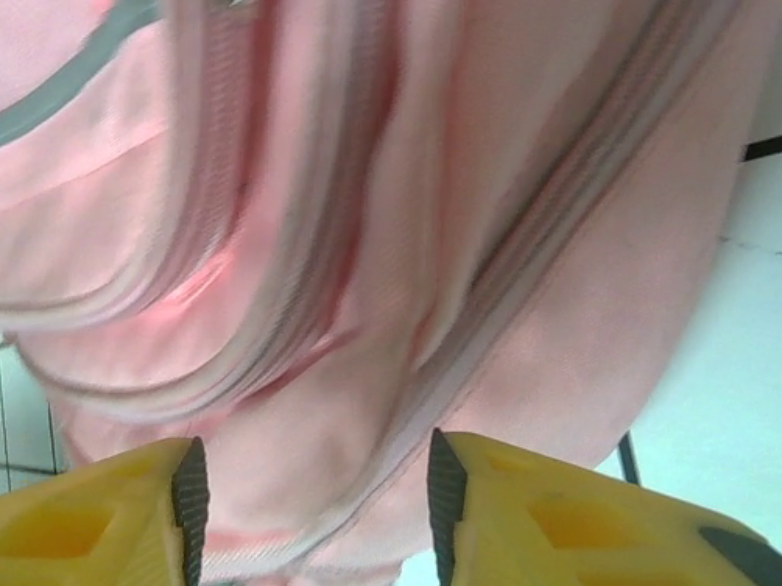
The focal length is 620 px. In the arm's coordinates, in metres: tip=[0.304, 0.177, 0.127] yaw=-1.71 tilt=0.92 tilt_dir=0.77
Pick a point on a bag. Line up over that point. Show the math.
Bag: pixel (315, 162)
Spot straight below the gripper: (529, 397)
Offset right in the image ≈ -0.004 m
Offset up in the image ≈ 0.048 m
Image right, in the arm's axes = (cos(yaw), sin(yaw)) = (cos(-1.71), sin(-1.71)) = (-0.139, -0.990)
Image up, in the arm's axes = (-sin(yaw), cos(yaw)) = (0.990, -0.139)
Move = offset right · image right + offset up · image up = -0.004 · (-0.139, -0.990) + 0.048 · (0.990, -0.139) = (0.048, -0.003) m
Goal = tip + move = (0.304, 0.177) + (0.048, -0.003) = (0.352, 0.174) m
Distance to move = √(0.048² + (-0.003)²) = 0.048 m
Lined up already (within 0.02 m)? 0.048 ≥ 0.02, so no
